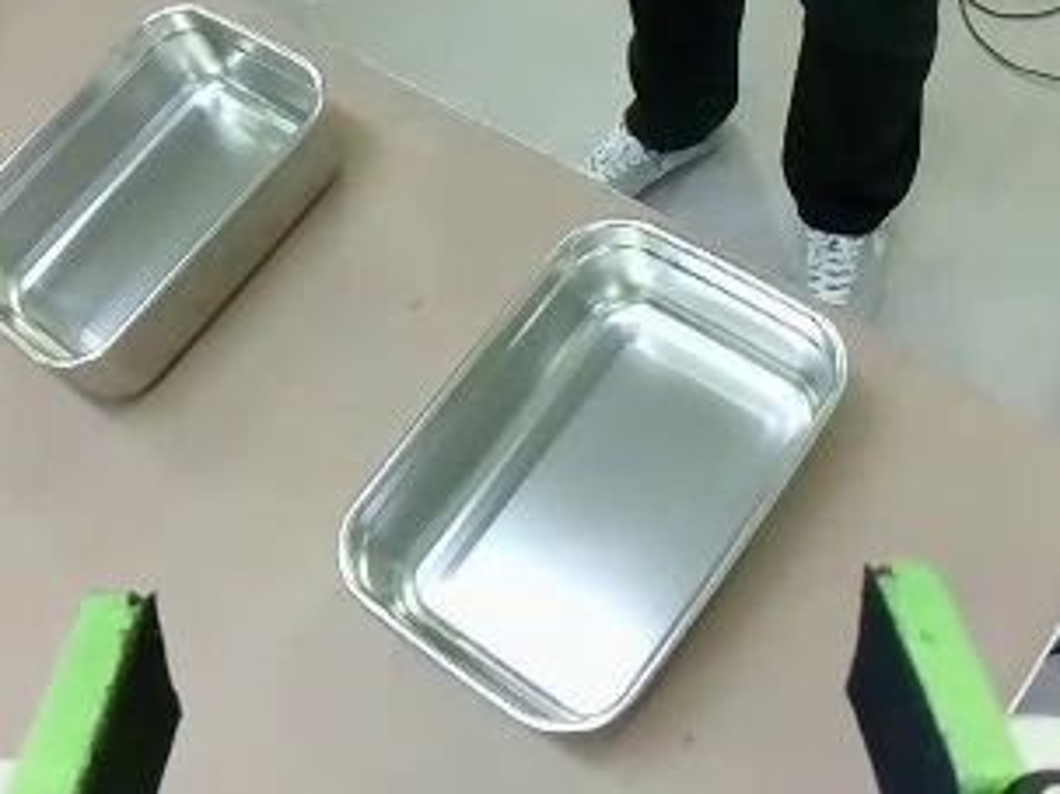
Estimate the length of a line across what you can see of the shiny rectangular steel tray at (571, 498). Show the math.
Actual span ~ 18.9 cm
Edge pixels: (449, 666), (738, 271)
Apparent span = sqrt((738 - 449)**2 + (666 - 271)**2) = 489 px
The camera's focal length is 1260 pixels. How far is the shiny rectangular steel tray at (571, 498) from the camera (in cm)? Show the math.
Distance = focal length * actual span / apparent span = 1260 * 18.9 / 489 = 48.7 cm
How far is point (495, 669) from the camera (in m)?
0.47
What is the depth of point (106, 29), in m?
0.70
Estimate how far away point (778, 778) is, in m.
0.43
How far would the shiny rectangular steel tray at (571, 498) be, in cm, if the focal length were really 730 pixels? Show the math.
Distance = focal length * actual span / apparent span = 730 * 18.9 / 489 = 28.2 cm
